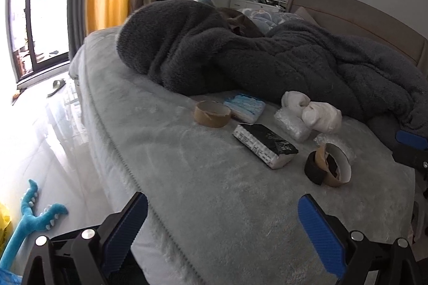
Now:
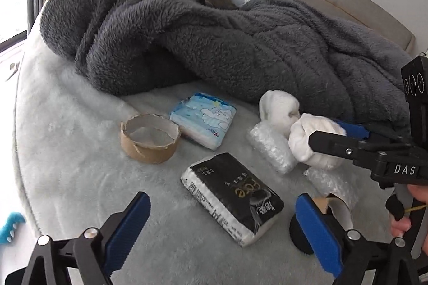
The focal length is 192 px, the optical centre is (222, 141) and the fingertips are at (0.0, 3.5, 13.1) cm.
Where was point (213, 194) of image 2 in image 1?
[253, 136]
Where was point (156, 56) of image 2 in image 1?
[209, 70]
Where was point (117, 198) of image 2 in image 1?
[193, 142]
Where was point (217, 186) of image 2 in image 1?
[255, 133]
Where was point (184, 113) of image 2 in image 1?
[232, 103]
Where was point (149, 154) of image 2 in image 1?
[213, 119]
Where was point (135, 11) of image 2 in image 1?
[199, 38]
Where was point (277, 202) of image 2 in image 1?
[293, 148]
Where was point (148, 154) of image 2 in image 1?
[213, 119]
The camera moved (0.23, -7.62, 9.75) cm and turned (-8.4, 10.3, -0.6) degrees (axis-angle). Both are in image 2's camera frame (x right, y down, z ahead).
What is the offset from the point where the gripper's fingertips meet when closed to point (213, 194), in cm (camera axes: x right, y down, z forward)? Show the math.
Same point in image 1: (253, 136)
Lens distortion: small
Corrected for the turn = (253, 136) rotated by (8.4, -10.3, 0.6) degrees = (219, 108)
Shift in y = 108 - 194 = -86 px
Pixels from centre = 108 - 141 = -33 px
Depth = (focal length * move down - pixels from centre * move ahead) / shift = (192 * (-7.62) - (-33) * 9.75) / (-86) = (-1463.04 - (-321.75)) / (-86) = -1141.29 / (-86) = 13.3 cm
Right of the camera = (x - centre x) * depth / focal length = (213 - 222) * 13.3 / 192 = -0.6 cm
Down from the camera = (y - centre y) * depth / focal length = (194 - 141) * 13.3 / 192 = 3.7 cm
Offset = (right, down, depth) - fingertips = (-0.6, 3.7, 13.3) - (0.0, 3.5, 13.1) = (-0.6, 0.2, 0.2) cm
Would the fingertips close on that exact spot? yes
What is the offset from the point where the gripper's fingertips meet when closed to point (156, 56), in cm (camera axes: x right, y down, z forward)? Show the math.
Same point in image 1: (209, 70)
Lens distortion: too large to triangulate
Estimated depth: about 18.7 cm
Right of the camera: about -7.2 cm
Down from the camera: about -9.3 cm
Offset = (right, down, depth) - fingertips = (-7.2, -9.3, 18.7) - (0.0, 3.5, 13.1) = (-7.2, -12.8, 5.6) cm
Would the fingertips close on that exact spot? no
